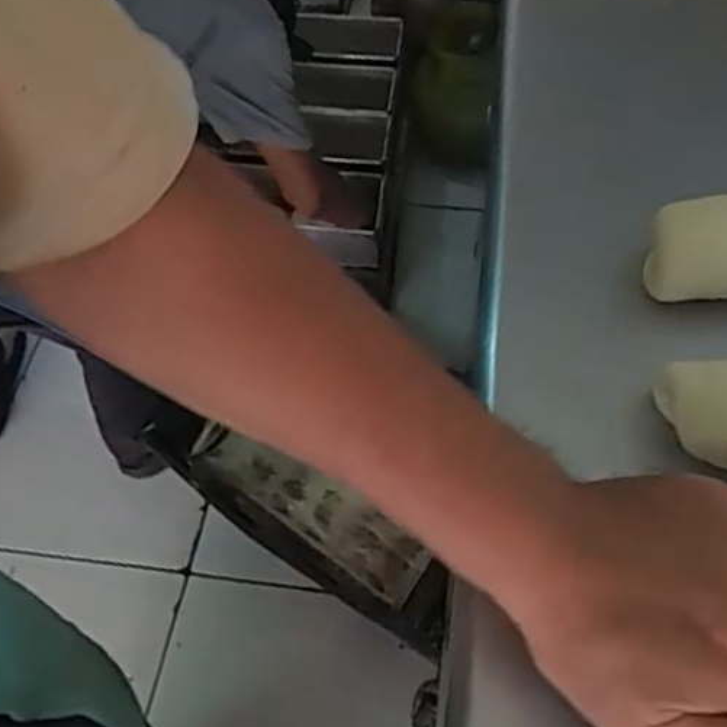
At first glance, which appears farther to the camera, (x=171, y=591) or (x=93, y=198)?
(x=171, y=591)

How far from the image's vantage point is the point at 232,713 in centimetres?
122.8

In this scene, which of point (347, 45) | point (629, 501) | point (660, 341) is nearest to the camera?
point (629, 501)

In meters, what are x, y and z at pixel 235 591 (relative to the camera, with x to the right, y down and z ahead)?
(-0.198, 0.354, 1.340)

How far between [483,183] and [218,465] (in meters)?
0.825

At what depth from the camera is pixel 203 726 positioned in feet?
3.983

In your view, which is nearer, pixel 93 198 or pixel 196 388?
pixel 93 198

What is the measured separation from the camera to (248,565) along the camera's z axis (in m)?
1.354

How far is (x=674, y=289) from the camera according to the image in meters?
0.430

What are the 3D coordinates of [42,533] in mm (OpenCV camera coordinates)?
(-520, 273, 1404)

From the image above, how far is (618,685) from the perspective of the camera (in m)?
0.285

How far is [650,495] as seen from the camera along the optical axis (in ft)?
1.050

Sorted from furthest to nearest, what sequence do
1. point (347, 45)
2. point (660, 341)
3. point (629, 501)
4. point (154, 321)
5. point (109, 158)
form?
point (347, 45), point (660, 341), point (629, 501), point (154, 321), point (109, 158)

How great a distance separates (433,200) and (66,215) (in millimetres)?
1613

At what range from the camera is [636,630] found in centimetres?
28.6

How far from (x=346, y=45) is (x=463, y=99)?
0.934ft

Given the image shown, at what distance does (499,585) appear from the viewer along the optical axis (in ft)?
1.001

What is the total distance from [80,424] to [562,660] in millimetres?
1320

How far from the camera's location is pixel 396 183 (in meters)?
1.840

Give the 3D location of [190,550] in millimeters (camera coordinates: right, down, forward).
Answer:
(-277, 300, 1383)

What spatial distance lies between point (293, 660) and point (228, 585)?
161mm

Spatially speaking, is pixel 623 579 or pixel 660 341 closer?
pixel 623 579

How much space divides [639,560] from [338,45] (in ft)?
5.283
